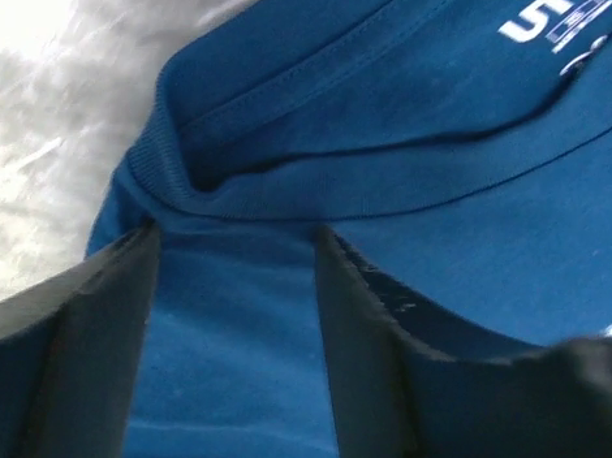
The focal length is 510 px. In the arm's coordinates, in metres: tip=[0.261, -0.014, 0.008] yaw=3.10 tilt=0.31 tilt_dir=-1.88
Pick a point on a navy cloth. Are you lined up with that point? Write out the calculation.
Navy cloth: pixel (416, 98)
Where the gripper would land: (233, 236)
Offset right in the image ≈ 0.045 m
Offset up in the image ≈ 0.045 m
Image right, in the arm's axes = (cos(yaw), sin(yaw)) = (cos(3.10), sin(3.10)) = (-0.999, 0.042)
Image up, in the arm's axes = (-sin(yaw), cos(yaw)) = (-0.042, -0.999)
Move = offset right * image right + offset up * image up = 0.045 * (-0.999, 0.042) + 0.045 * (-0.042, -0.999) = (-0.047, -0.043) m
New position = tip + move = (0.261, -0.014) + (-0.047, -0.043) = (0.214, -0.057) m
Distance to move = sqrt((-0.047)^2 + (-0.043)^2) = 0.064 m
Lined up (within 0.02 m)? 0.064 >= 0.02, so no
